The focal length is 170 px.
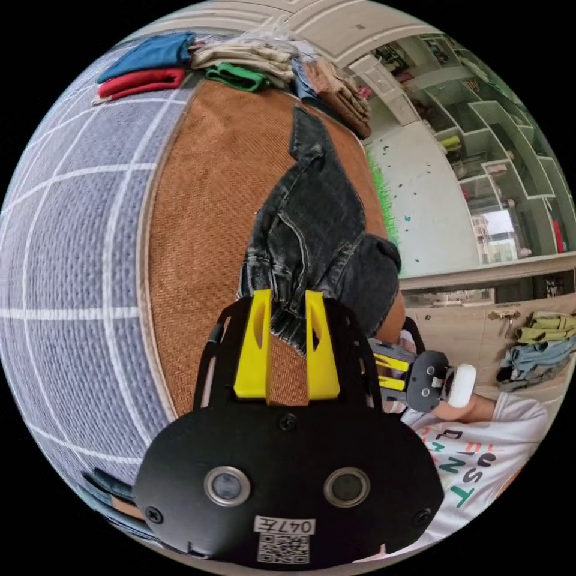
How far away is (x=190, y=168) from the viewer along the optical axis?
249 millimetres

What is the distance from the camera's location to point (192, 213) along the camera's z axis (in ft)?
0.839

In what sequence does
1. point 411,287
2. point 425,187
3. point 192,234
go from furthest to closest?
1. point 411,287
2. point 425,187
3. point 192,234

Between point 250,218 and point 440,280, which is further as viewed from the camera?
point 440,280

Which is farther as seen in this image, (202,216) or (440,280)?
(440,280)

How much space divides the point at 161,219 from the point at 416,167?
2.432m

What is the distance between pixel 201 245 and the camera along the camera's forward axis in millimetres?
262

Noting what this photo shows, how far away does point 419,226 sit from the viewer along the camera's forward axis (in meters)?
1.498

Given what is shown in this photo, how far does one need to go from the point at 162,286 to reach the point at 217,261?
0.337 feet

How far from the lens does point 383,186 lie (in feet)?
5.679

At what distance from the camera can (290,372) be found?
0.342 meters

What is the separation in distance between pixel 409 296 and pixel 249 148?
227.4 centimetres

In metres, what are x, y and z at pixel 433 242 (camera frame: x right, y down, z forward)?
(1.583, -0.538, 1.403)

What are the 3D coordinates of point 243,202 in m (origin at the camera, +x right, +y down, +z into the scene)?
(-0.096, -0.186, 0.315)

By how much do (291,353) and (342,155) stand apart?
812mm

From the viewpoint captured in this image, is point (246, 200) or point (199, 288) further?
point (246, 200)

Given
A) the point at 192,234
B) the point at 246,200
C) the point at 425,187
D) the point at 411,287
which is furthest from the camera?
the point at 411,287

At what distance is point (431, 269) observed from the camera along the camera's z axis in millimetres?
1481

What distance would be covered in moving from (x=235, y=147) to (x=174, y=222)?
9.96 inches

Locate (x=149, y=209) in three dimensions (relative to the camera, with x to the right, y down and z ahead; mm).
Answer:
(-240, -141, 206)

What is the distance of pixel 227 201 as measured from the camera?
295 millimetres

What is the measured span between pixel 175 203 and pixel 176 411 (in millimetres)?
359

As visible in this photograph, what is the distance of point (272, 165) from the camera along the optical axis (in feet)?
1.210
